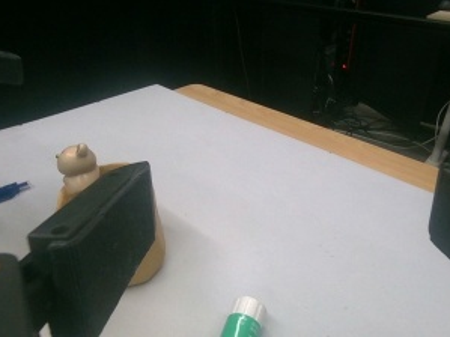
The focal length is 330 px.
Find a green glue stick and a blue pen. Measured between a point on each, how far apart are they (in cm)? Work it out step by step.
Green glue stick: at (246, 312), depth ≈ 22.2 cm
Blue pen: at (3, 193), depth ≈ 34.8 cm
Gap in the image plane ≈ 27.2 cm
Depth gap = 34.8 - 22.2 = 12.6 cm
Straight-line distance = √(gap in the image plane² + depth gap²) = √(27.2² + 12.6²) = 30.0 cm
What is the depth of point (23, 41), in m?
0.872
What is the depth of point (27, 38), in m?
0.879
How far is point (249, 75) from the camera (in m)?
1.591
